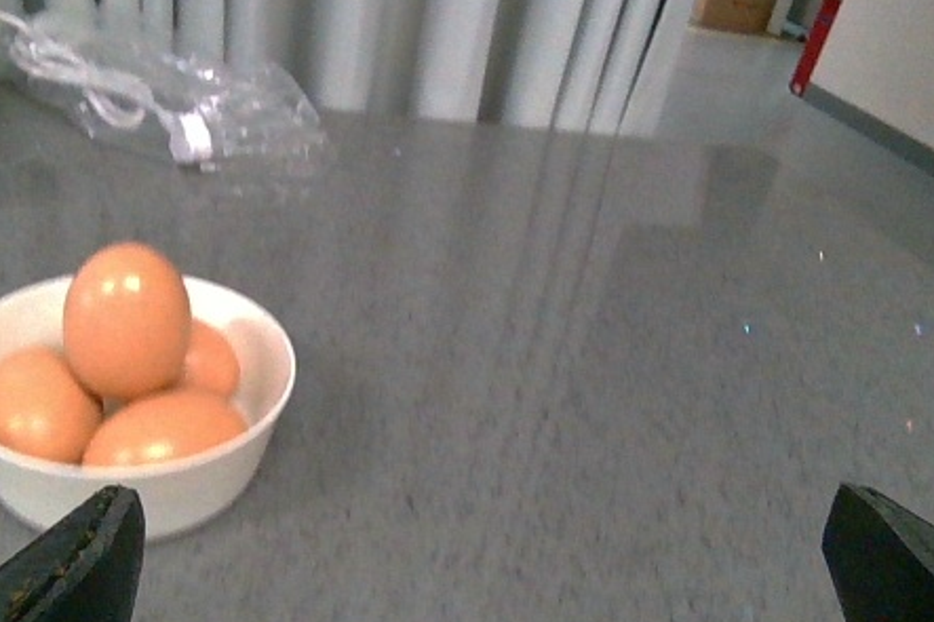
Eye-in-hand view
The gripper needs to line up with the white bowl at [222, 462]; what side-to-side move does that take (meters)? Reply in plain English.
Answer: The lateral move that lines the hand up with the white bowl at [222, 462] is 0.07 m left.
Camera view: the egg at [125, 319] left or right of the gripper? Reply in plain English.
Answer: To bring the tool in line with the egg at [125, 319], nudge it left.
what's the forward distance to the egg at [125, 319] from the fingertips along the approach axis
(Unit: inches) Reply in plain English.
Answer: The forward offset of the egg at [125, 319] from the gripper's fingertips along the approach axis is 6 in.
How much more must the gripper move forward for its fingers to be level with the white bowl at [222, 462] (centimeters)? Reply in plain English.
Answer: To be level with the white bowl at [222, 462], the gripper must still advance 13 cm.
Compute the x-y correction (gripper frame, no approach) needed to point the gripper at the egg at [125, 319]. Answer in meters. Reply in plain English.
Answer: The in-plane displacement from the gripper axis to the egg at [125, 319] amounts to 0.10 m left and 0.07 m down.
